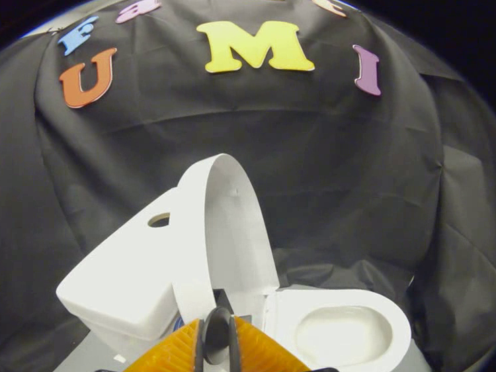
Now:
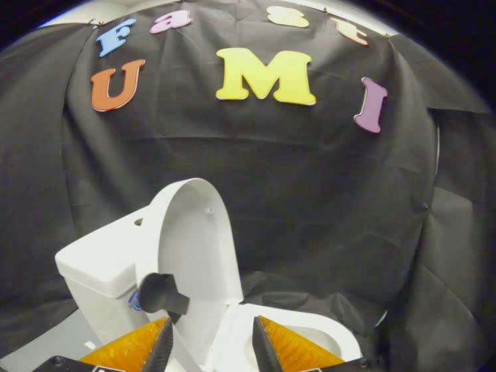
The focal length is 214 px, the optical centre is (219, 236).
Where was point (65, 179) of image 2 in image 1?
[54, 187]
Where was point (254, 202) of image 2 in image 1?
[267, 177]
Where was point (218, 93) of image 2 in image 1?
[208, 67]
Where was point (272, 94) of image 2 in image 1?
[268, 62]
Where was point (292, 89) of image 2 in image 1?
[287, 56]
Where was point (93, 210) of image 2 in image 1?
[91, 215]
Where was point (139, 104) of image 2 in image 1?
[119, 92]
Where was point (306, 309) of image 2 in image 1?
[334, 282]
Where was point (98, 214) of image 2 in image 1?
[97, 218]
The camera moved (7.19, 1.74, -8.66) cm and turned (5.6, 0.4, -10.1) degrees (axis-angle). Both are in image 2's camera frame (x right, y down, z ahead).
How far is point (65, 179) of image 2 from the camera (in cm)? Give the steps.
In image 1: (54, 187)
Lens distortion: too large to triangulate
Depth by eye ≈ 86.3 cm
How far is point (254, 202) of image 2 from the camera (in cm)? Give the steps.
In image 1: (267, 177)
Lens distortion: too large to triangulate
Depth by eye ≈ 95.2 cm
